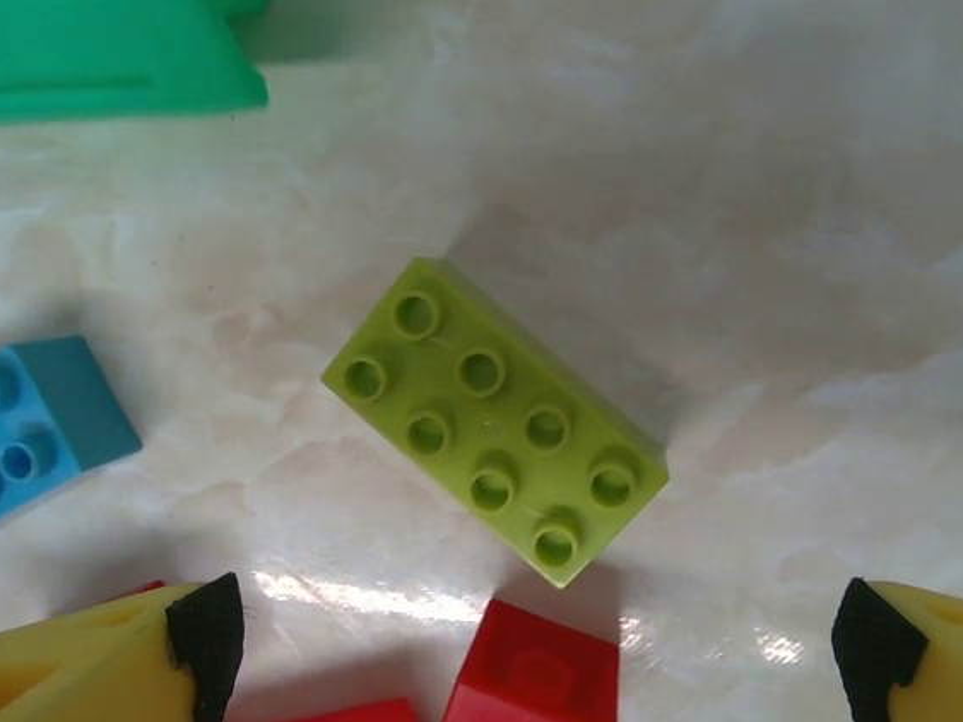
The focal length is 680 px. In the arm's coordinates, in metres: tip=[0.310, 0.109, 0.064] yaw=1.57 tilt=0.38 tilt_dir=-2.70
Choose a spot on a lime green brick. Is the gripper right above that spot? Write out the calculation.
Lime green brick: pixel (449, 378)
Going straight down, the gripper lands at: (563, 530)
Error right in the picture ≈ -0.022 m
Error up in the picture ≈ 0.028 m
Picture right, in the arm's axes = (cos(yaw), sin(yaw)) = (cos(1.57), sin(1.57)) = (0.001, 1.000)
Picture up, in the arm's axes = (-sin(yaw), cos(yaw)) = (-1.000, 0.001)
Move = error right * picture right + error up * picture up = -0.022 * (0.001, 1.000) + 0.028 * (-1.000, 0.001) = (-0.028, -0.022) m
Goal = tip + move = (0.310, 0.109) + (-0.028, -0.022) = (0.282, 0.087) m
Distance to move = sqrt((-0.028)^2 + (-0.022)^2) = 0.036 m
Lined up (within 0.02 m)? 0.036 >= 0.02, so no
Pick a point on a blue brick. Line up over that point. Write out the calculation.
Blue brick: pixel (57, 423)
Going straight down, the gripper lands at: (563, 530)
Error right in the picture ≈ -0.110 m
Error up in the picture ≈ 0.017 m
Picture right, in the arm's axes = (cos(yaw), sin(yaw)) = (cos(1.57), sin(1.57)) = (0.001, 1.000)
Picture up, in the arm's axes = (-sin(yaw), cos(yaw)) = (-1.000, 0.001)
Move = error right * picture right + error up * picture up = -0.110 * (0.001, 1.000) + 0.017 * (-1.000, 0.001) = (-0.017, -0.110) m
Goal = tip + move = (0.310, 0.109) + (-0.017, -0.110) = (0.293, -0.001) m
Distance to move = sqrt((-0.017)^2 + (-0.110)^2) = 0.111 m
Lined up to begin with (within 0.02 m)? 0.111 >= 0.02, so no
